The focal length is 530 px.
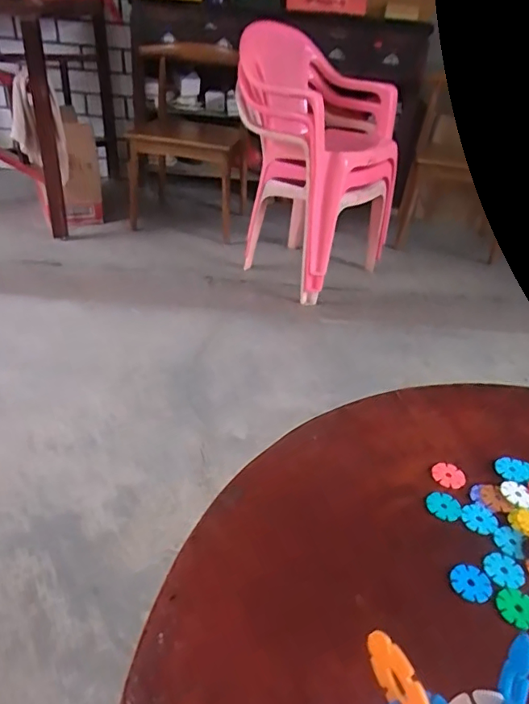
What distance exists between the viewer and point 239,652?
14.50 inches

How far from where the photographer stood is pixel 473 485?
0.515 metres

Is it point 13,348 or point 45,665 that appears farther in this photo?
point 13,348

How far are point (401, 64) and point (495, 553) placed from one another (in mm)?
2137

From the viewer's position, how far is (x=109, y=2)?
2142 mm

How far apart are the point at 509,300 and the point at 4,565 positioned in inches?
70.15

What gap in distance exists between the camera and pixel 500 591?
0.424 metres

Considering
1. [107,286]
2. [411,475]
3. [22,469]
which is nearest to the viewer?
[411,475]

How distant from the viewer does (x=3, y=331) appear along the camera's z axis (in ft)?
4.960

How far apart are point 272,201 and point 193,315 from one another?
39.39 inches

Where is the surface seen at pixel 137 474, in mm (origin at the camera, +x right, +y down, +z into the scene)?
(-282, 271, 1171)

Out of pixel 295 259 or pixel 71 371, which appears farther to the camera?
pixel 295 259

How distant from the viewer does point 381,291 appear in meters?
1.905

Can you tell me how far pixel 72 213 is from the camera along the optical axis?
2089 mm

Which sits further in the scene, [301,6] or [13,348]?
[301,6]

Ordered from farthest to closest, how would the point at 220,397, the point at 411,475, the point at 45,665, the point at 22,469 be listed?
the point at 220,397, the point at 22,469, the point at 45,665, the point at 411,475

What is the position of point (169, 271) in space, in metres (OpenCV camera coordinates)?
(-0.342, -0.290, 1.903)

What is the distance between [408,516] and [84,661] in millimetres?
650

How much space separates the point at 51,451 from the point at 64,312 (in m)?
0.544

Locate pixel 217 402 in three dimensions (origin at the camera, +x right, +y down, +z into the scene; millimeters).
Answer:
(-120, 128, 1336)

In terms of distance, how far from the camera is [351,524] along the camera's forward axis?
461mm

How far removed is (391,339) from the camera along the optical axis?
5.404 feet

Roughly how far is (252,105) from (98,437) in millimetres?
1111
